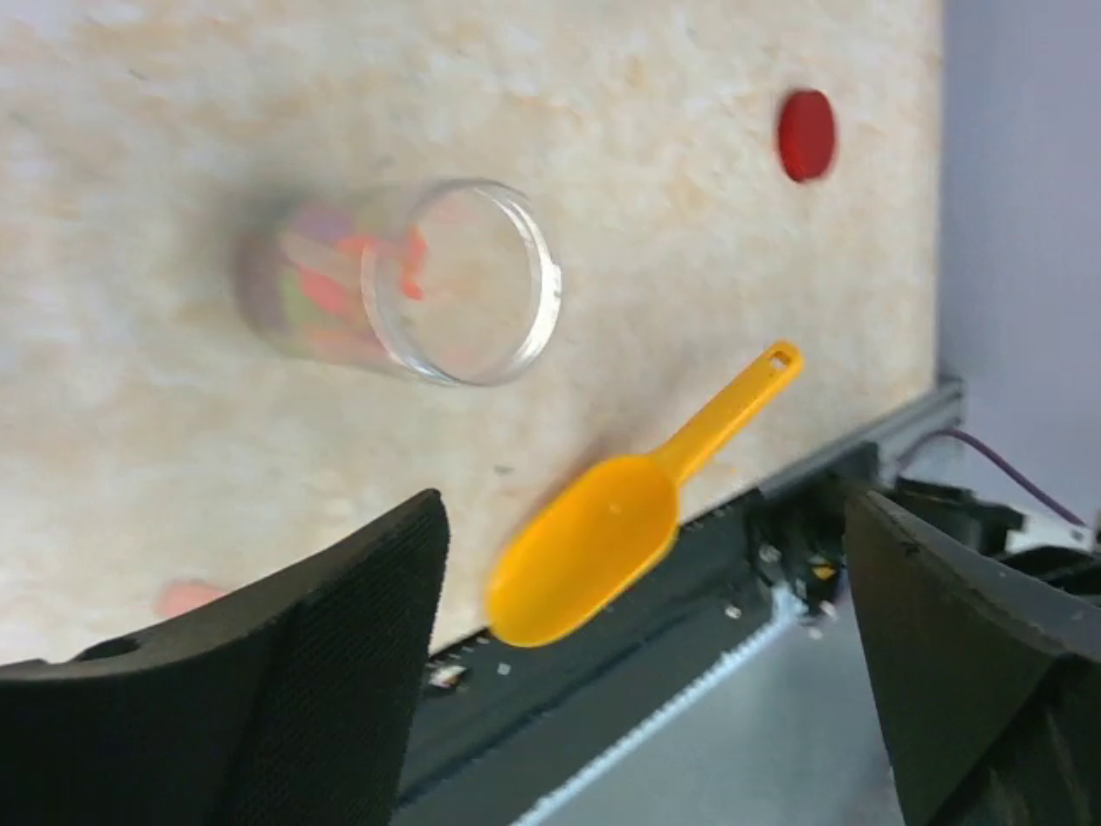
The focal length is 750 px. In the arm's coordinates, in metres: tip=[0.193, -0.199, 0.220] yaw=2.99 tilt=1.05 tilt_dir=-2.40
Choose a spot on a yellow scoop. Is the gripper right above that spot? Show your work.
Yellow scoop: pixel (596, 541)
Where the gripper would land: (256, 415)
Error right in the picture: about 0.153 m
Error up in the picture: about -0.078 m
Picture right, in the arm's axes = (cos(yaw), sin(yaw)) = (cos(2.99), sin(2.99)) = (-0.989, 0.151)
Picture up, in the arm's axes = (-sin(yaw), cos(yaw)) = (-0.151, -0.989)
Move = error right * picture right + error up * picture up = 0.153 * (-0.989, 0.151) + (-0.078) * (-0.151, -0.989) = (-0.140, 0.100) m
New position = tip + move = (0.193, -0.199) + (-0.140, 0.100) = (0.053, -0.099) m
Length of the move = sqrt((-0.140)^2 + 0.100^2) = 0.172 m
Lined up (within 0.02 m)? 0.172 >= 0.02, so no
